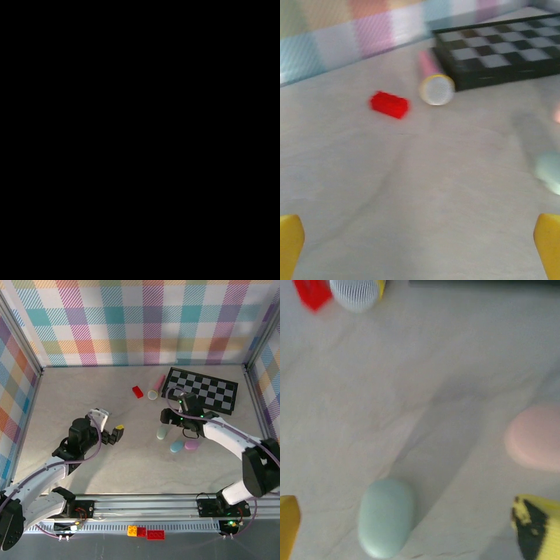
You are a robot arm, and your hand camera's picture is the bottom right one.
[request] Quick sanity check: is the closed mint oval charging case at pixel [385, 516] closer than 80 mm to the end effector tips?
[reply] No.
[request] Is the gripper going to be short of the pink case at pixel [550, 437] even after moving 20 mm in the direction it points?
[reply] Yes.
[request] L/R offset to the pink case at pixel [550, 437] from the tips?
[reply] I'd say 9 cm to the right.
